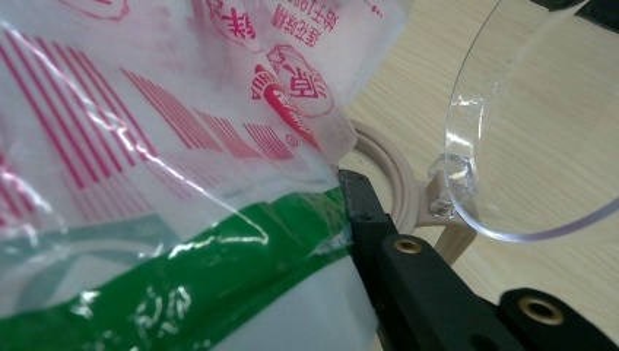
Say the depth of the spot at pixel (370, 278). [m] 0.073
Need depth of the beige-rimmed container @ (397, 187) from the camera. [m] 0.118
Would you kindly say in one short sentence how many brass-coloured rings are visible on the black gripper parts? There are two brass-coloured rings visible.
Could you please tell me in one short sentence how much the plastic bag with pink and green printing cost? I can't tell the bag's price from this photo.
Work out how far the beige-rimmed container @ (397, 187) is from the spot at pixel (567, 108). [m] 0.279
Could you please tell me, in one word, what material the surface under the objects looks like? Wood
